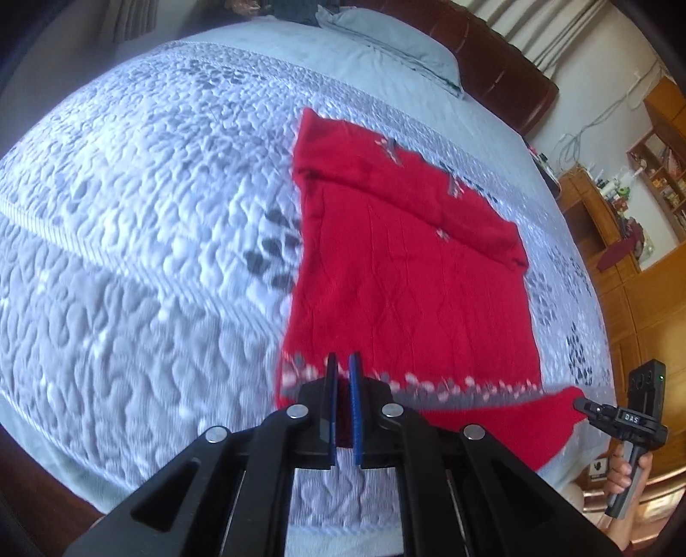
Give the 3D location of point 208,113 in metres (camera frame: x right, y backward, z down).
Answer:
(-0.192, -0.276, -0.254)

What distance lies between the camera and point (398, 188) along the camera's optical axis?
36.2cm

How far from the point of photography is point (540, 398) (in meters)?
0.301

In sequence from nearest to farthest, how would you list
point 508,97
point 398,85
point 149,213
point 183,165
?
point 149,213
point 183,165
point 398,85
point 508,97

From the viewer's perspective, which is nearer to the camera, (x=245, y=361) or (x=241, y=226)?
(x=245, y=361)

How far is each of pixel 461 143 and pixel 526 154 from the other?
876mm

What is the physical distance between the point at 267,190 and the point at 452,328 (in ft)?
0.831

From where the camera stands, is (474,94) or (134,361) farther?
(474,94)

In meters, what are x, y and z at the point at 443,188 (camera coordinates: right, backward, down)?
(0.196, -0.460, -0.200)

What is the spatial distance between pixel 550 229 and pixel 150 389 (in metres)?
1.021

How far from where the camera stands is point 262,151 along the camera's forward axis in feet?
0.945

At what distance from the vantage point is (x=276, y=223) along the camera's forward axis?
0.243 meters

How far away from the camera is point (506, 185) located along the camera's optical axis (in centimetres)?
65.4

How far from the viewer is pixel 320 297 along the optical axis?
8.70 inches

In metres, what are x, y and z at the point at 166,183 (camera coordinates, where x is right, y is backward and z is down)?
(-0.173, -0.200, -0.106)

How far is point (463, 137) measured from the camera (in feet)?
2.260

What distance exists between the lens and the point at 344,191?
0.309m

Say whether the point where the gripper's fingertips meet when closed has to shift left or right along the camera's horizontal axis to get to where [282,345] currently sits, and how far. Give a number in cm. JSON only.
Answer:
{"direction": "left", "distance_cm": 4.4}

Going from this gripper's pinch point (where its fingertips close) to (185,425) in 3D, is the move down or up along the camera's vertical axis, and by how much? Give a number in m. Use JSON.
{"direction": "down", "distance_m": 0.053}

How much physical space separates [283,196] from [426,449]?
26.8cm

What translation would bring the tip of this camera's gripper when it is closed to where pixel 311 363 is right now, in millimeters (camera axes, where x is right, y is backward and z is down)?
(-23, -60, 19)

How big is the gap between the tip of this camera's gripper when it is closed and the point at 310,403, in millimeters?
50

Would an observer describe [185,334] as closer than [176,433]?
No

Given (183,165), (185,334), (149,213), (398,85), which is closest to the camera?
(185,334)

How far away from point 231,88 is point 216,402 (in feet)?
1.544

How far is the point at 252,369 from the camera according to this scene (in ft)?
0.564

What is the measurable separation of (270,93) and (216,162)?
24.1 cm
